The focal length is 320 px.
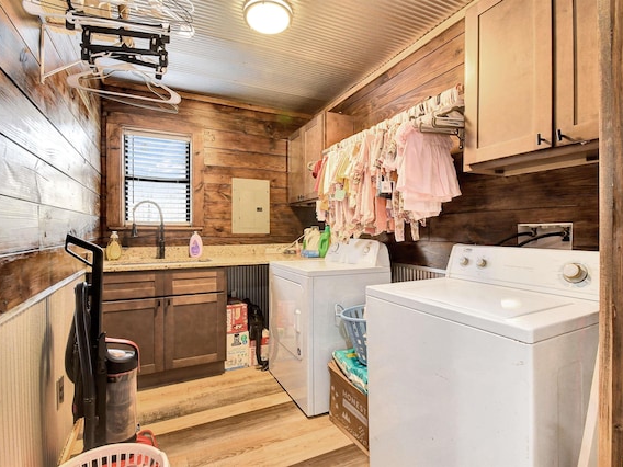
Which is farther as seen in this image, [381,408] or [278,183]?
[278,183]

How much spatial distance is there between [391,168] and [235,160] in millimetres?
2008

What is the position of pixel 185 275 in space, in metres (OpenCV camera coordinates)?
(-0.97, 0.32, 2.42)

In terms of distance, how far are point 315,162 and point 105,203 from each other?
188cm

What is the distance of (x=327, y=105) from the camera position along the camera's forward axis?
3344 mm

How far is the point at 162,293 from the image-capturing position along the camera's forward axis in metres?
2.34

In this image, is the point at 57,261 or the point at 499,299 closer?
the point at 499,299

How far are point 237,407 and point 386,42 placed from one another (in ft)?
8.84

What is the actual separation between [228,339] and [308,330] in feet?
3.25

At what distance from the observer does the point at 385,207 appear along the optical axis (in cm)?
192

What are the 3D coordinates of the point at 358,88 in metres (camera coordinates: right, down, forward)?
(0.39, -1.23, 2.72)

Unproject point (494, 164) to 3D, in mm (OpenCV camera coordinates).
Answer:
(799, -301, 1433)

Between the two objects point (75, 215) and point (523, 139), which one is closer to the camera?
point (523, 139)

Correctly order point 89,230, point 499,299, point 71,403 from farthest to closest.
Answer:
point 89,230 > point 71,403 > point 499,299

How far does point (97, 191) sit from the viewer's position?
2537 mm

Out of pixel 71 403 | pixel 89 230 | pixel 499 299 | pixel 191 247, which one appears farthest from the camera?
pixel 191 247

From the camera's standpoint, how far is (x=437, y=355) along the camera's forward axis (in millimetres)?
1105

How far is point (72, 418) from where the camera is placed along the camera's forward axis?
66.1 inches

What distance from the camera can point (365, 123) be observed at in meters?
2.78

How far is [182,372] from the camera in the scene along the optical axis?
2473 mm

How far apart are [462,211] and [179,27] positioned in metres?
1.74

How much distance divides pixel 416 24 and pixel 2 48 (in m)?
2.10

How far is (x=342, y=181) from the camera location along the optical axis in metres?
2.18
